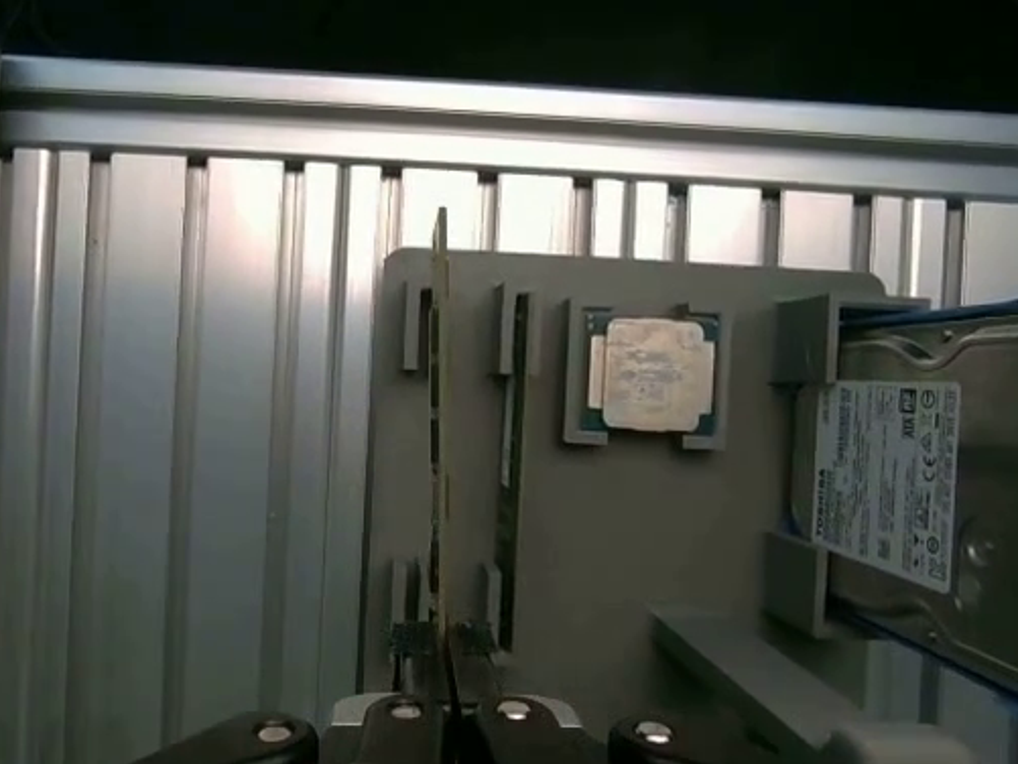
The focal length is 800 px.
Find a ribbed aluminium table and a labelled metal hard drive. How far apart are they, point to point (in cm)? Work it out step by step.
Ribbed aluminium table: at (216, 454), depth ≈ 32.7 cm
Labelled metal hard drive: at (915, 480), depth ≈ 24.6 cm
Gap in the image plane ≈ 23.4 cm
Depth gap = 32.7 - 24.6 = 8.1 cm
Straight-line distance = √(gap in the image plane² + depth gap²) = √(23.4² + 8.1²) = 24.8 cm
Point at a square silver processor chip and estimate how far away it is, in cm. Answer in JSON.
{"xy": [645, 376], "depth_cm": 31.1}
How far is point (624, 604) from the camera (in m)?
0.324
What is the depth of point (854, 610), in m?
0.278
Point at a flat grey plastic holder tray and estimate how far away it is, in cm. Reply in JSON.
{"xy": [641, 576], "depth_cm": 32.4}
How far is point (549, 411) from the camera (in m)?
0.323
